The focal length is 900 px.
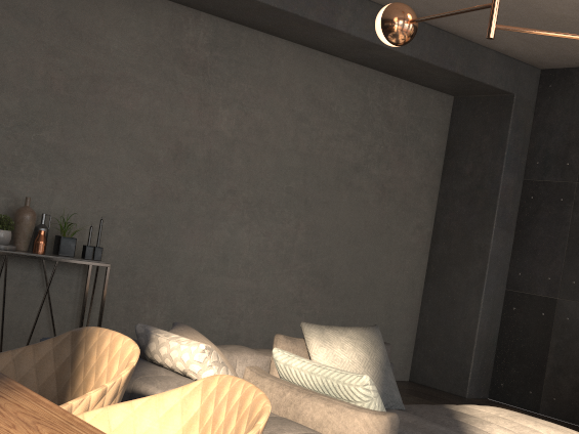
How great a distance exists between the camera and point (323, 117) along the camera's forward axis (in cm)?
769

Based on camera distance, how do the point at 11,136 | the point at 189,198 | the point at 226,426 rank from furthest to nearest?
the point at 189,198
the point at 11,136
the point at 226,426

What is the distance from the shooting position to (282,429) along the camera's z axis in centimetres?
276

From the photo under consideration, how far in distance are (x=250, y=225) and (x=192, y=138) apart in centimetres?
87

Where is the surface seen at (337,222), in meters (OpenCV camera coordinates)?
(0.42, 0.05, 7.88)

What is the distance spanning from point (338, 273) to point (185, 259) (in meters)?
1.55

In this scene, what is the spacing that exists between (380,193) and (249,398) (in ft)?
20.5

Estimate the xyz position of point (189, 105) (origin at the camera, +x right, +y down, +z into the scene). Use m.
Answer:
(-0.75, -0.83, 6.92)

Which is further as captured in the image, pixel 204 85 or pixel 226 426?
pixel 204 85

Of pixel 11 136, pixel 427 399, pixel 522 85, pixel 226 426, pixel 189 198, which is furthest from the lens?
pixel 522 85

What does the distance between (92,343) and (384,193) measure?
5.76m

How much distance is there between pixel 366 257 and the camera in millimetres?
8110

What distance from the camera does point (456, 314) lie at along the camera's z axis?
26.9 ft

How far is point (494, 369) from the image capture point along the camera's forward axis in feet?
26.7

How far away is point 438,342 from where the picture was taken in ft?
27.3

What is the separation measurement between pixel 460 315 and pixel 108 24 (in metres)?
3.98

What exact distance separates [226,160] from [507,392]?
10.8ft

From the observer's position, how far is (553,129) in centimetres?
800

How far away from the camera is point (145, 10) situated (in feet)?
21.8

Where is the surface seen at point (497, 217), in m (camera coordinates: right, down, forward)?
(1.86, 0.00, 8.02)

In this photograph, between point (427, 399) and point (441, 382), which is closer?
point (427, 399)

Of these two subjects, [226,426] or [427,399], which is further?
[427,399]

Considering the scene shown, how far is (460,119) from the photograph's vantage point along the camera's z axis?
27.9ft
